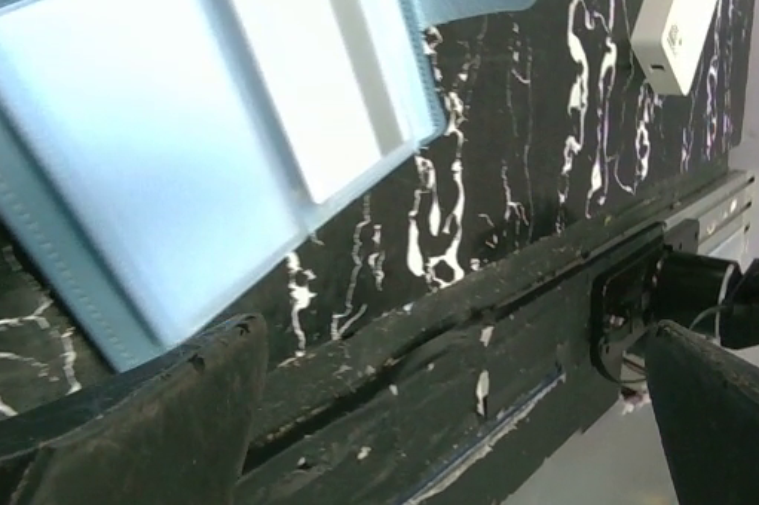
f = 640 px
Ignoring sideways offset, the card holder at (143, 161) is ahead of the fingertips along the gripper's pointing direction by 4.7 cm.
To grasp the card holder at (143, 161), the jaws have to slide left.
